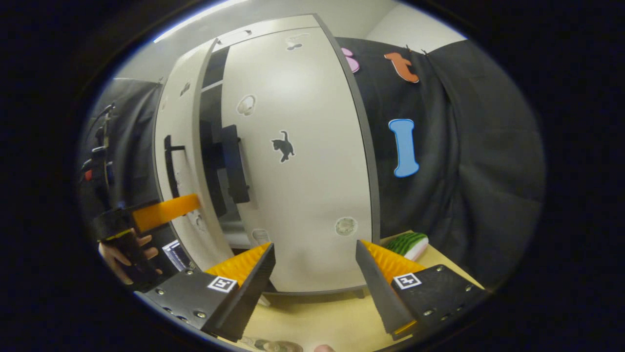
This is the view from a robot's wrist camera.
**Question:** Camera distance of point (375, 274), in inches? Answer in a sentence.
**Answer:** Point (375, 274) appears at a camera distance of 3.4 in.

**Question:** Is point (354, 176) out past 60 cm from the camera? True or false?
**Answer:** false

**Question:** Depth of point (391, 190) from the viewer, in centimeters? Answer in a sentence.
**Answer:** The distance between the lens and point (391, 190) is 63.4 cm.

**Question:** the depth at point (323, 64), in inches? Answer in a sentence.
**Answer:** The range from the camera to point (323, 64) is 8.7 in.

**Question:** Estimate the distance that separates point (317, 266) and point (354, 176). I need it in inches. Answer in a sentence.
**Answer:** Taking depth into account, point (317, 266) and point (354, 176) are 9.1 in apart.

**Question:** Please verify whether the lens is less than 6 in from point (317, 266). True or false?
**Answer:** false

